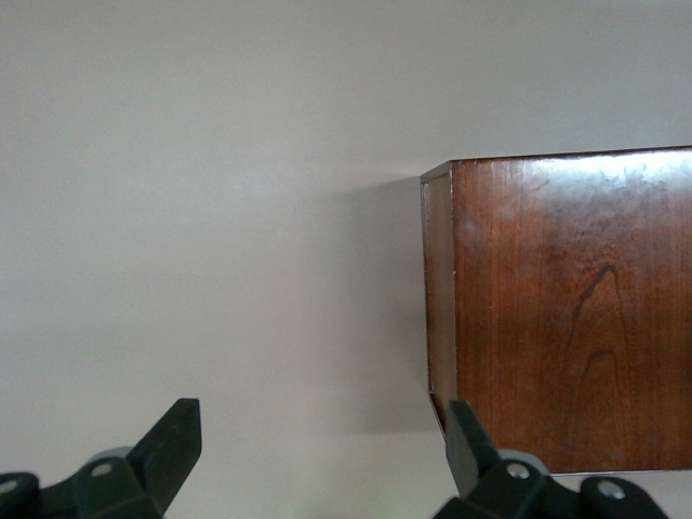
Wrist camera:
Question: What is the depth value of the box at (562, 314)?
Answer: 42.8 cm

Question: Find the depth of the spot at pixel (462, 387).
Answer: 44.1 cm

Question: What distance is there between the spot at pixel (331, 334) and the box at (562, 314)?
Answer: 33.8 cm

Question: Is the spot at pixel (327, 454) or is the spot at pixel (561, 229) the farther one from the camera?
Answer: the spot at pixel (327, 454)

